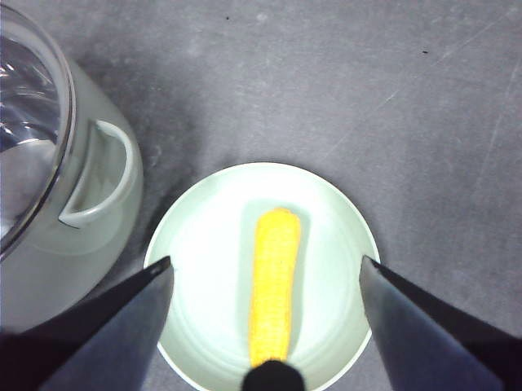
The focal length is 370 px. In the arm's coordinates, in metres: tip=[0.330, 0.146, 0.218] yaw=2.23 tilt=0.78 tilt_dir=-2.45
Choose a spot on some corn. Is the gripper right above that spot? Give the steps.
Corn: at (274, 293)
Spot straight below the gripper: (271, 311)
Gap right in the picture ~ 0.002 m
Gap up in the picture ~ 0.012 m
Picture right, in the arm's axes = (cos(yaw), sin(yaw)) = (cos(2.23), sin(2.23)) = (-0.612, 0.790)
Picture up, in the arm's axes = (-sin(yaw), cos(yaw)) = (-0.790, -0.612)
Move = gap right * picture right + gap up * picture up = 0.002 * (-0.612, 0.790) + 0.012 * (-0.790, -0.612) = (-0.011, -0.006) m
New position = tip + move = (0.330, 0.146) + (-0.011, -0.006) = (0.319, 0.140) m
Length of the move = sqrt((-0.011)**2 + (-0.006)**2) = 0.013 m
Lined up (within 0.02 m)? 0.013 < 0.02, so yes
